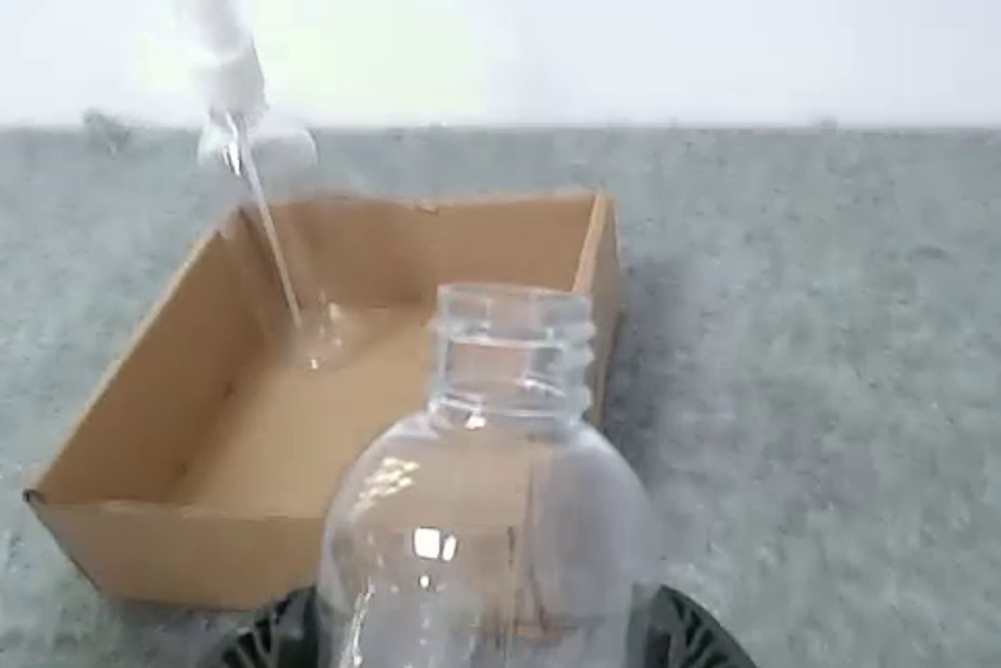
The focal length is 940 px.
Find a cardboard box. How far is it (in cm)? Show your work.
Pixel: (207, 487)
Edges: (51, 528), (609, 200)
Size in the image = √((609 − 51)² + (528 − 200)²) = 647 px
Actual size ≈ 20.9 cm
Distance from the camera = focal length × actual size / size in the image = 940 × 20.9 / 647 = 30.4 cm
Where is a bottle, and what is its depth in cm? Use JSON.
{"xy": [259, 146], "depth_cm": 32.3}
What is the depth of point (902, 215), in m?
0.388
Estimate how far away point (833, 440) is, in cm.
30.8
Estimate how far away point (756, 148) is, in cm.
44.2
